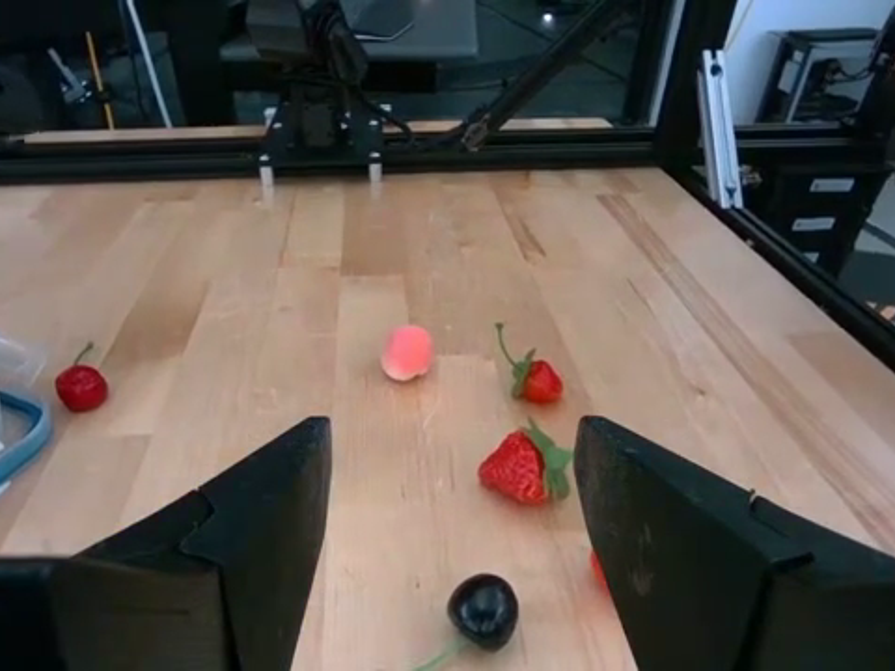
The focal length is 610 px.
[request] Considering only the black cherry near (481, 610) and the pink ball, is the pink ball in the background or the foreground?
[reply] the background
[request] If the photo were a map with north at the top, would the black cherry near (481, 610) be north of the pink ball?
[reply] no
